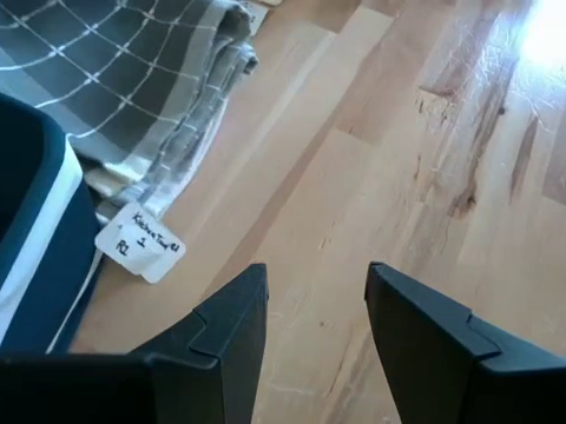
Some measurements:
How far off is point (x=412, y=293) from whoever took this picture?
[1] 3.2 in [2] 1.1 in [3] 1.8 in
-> 1
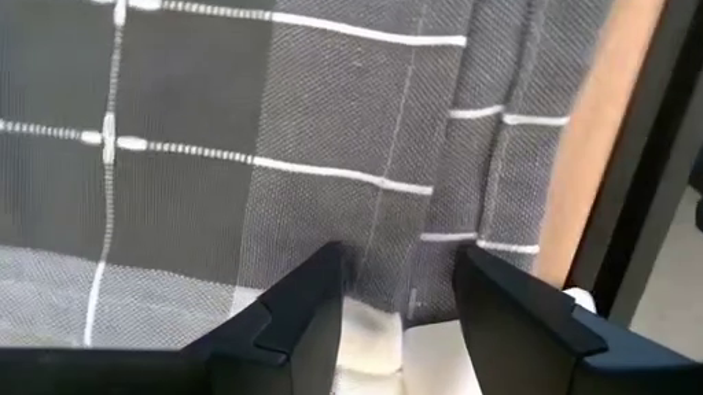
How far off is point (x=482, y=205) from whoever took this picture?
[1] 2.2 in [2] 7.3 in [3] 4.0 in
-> 3
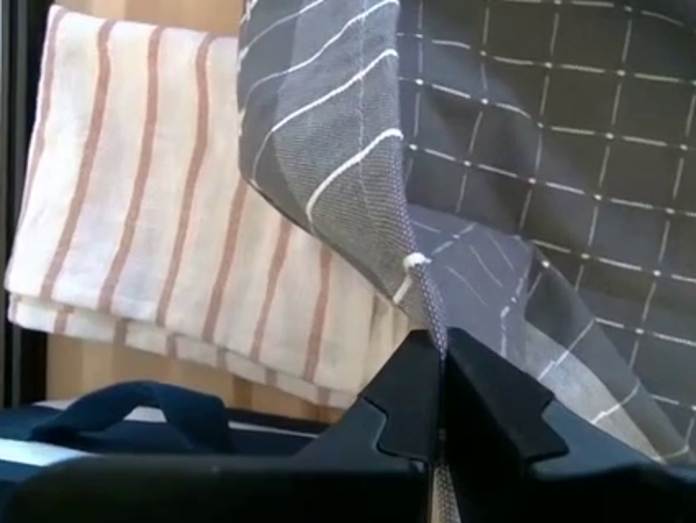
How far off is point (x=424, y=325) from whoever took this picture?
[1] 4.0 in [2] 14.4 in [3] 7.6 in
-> 1
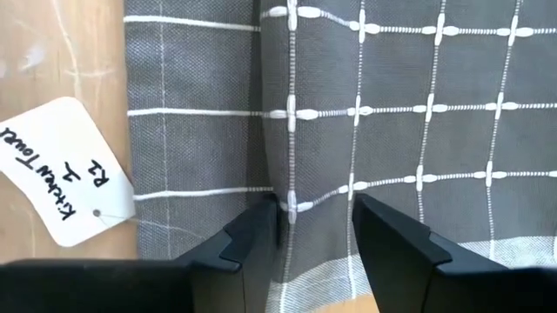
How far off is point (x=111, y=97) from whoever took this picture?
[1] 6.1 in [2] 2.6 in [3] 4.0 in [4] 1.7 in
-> 3
